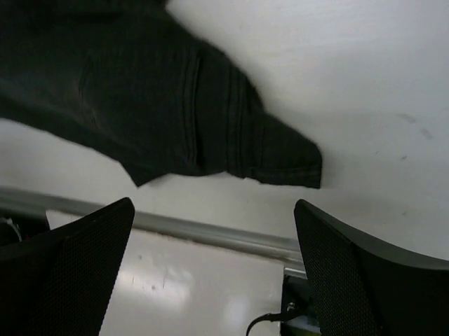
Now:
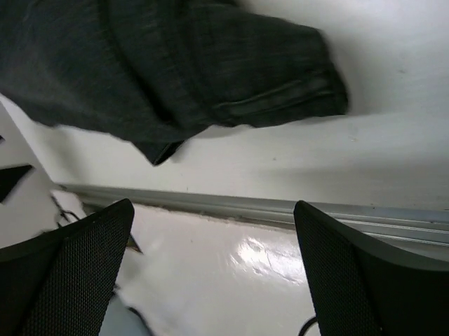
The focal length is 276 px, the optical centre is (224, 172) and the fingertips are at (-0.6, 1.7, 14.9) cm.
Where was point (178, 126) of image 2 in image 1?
[204, 170]
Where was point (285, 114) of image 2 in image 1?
[290, 181]
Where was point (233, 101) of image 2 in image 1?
[261, 168]
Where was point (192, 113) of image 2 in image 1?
[226, 166]
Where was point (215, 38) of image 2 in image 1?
[266, 133]
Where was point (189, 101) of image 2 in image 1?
[230, 160]
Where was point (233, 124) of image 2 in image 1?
[242, 178]
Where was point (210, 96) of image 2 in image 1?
[248, 162]
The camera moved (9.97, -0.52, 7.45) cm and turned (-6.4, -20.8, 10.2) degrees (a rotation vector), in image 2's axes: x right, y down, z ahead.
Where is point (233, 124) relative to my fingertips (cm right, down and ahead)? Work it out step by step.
In image 1: (242, 178)
Lens distortion: small
Corrected for the turn = (242, 178) rotated by (6.4, 20.8, -10.2) degrees = (348, 133)
Shift in x = 348 - 233 = 115 px
Pixels from centre = 348 - 224 = 124 px
Depth = (focal length * move right - pixels from centre * move ahead) / shift = (276 * 9.97 - 124 * 7.45) / 115 = (2751.72 - 923.8) / 115 = 1827.92 / 115 = 15.9 cm
Right of the camera = (x - centre x) * depth / focal length = (233 - 224) * 15.9 / 276 = 0.5 cm
Down from the camera = (y - centre y) * depth / focal length = (124 - 172) * 15.9 / 276 = -2.8 cm
Offset = (right, down, depth) - fingertips = (0.5, -2.8, 15.9) - (-0.6, 1.7, 14.9) = (1.1, -4.5, 1.0) cm
Would closing now pinch that exact spot? no
